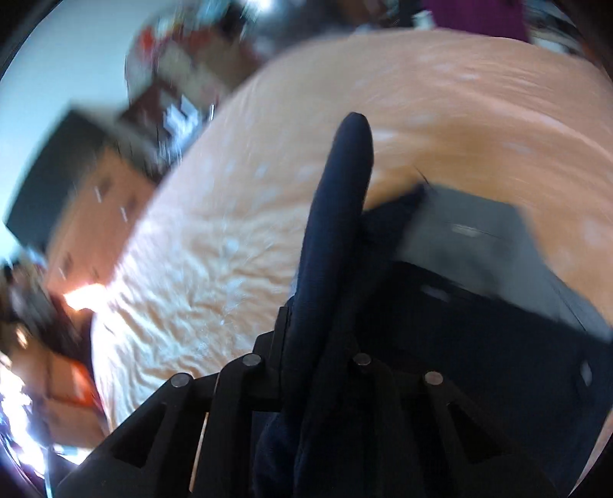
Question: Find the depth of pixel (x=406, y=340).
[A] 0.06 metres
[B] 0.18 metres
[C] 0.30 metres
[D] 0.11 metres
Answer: B

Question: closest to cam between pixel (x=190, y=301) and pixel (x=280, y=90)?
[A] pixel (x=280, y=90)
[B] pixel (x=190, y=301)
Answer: B

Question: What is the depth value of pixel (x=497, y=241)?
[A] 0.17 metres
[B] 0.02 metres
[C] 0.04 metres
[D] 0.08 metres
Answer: A

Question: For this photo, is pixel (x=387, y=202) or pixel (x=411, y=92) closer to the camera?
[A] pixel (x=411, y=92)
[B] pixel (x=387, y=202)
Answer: B

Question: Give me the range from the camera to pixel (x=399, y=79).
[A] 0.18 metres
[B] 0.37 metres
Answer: B

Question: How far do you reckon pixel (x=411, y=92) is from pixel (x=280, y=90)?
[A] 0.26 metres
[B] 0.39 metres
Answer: B

